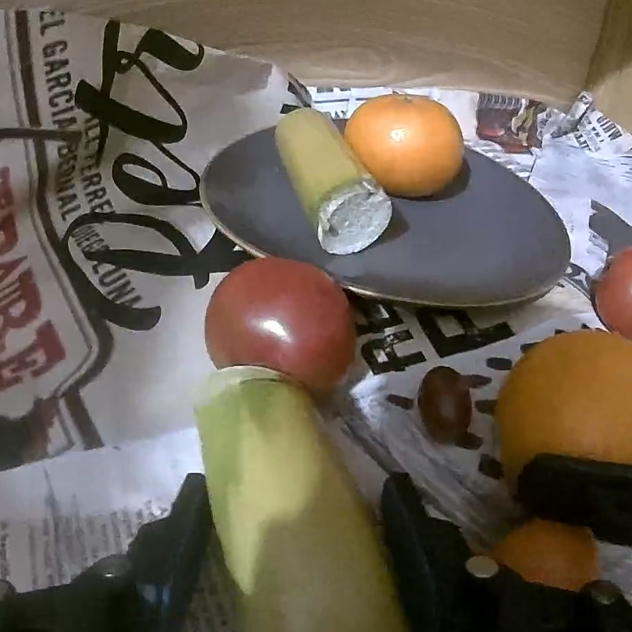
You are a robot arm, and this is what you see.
### Cutting the photo along a vertical line between the red tomato near <280, 321> and the small dark fruit near <443, 399>, which half, right or left, would the small dark fruit near <443, 399> end up in?
right

### Is it a mistake to try to cover the red tomato near <280, 321> with a cloth cut exactly to the outline of the small dark fruit near <443, 399>?
yes

### Claim one: the red tomato near <280, 321> is longer than the small dark fruit near <443, 399>. Claim two: the red tomato near <280, 321> is shorter than the small dark fruit near <443, 399>. Which one can be accepted, claim two or claim one?
claim one

### To protect a centred gripper from the small dark fruit near <443, 399>, on which side should a bumper pad go, right or left?
right

